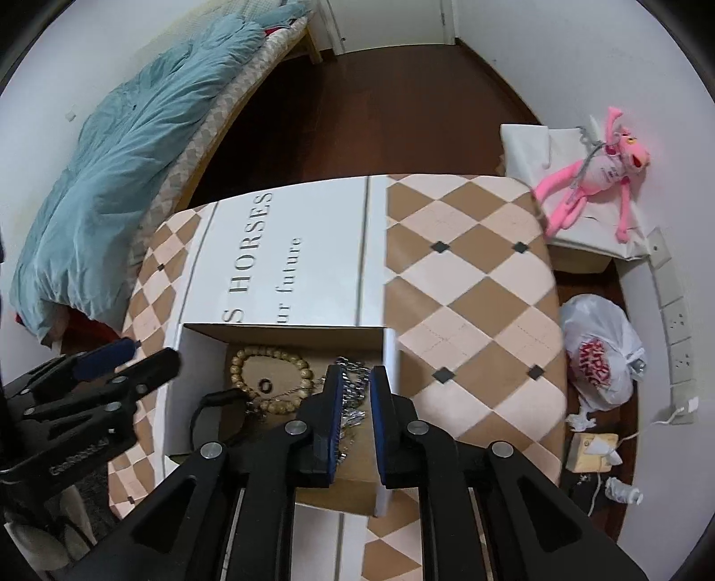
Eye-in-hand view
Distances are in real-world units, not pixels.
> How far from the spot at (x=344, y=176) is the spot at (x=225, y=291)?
78.6 cm
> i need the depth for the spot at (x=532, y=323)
20.9 cm
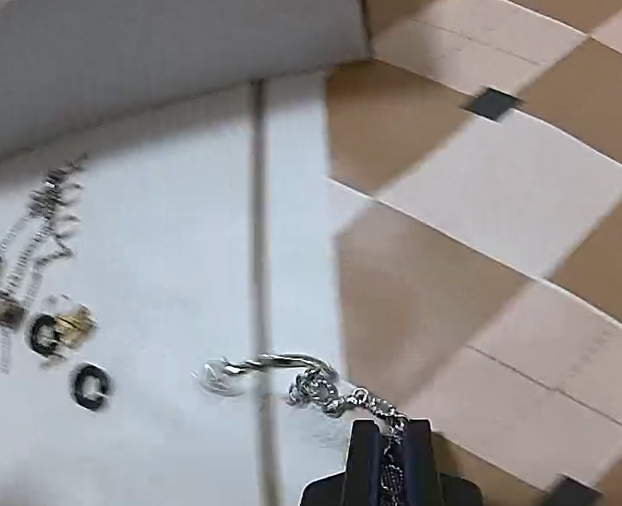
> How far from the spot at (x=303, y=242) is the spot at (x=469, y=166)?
5.4 cm
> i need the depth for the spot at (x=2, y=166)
19.7 cm
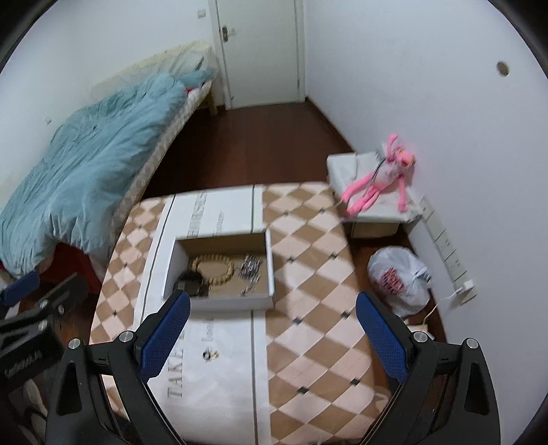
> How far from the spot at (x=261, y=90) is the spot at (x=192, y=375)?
251.6 cm
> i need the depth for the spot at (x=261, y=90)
198.6 cm
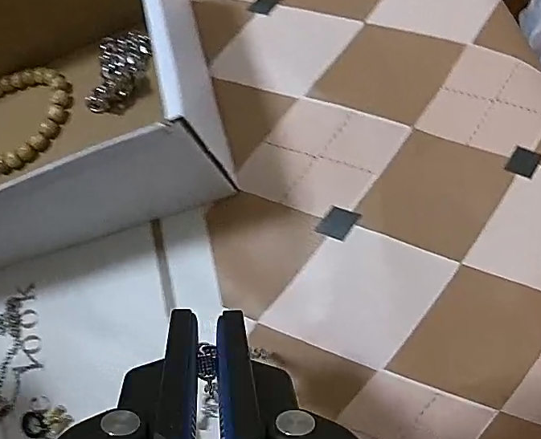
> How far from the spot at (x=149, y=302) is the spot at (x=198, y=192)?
5.3 cm
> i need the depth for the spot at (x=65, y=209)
18.3 cm
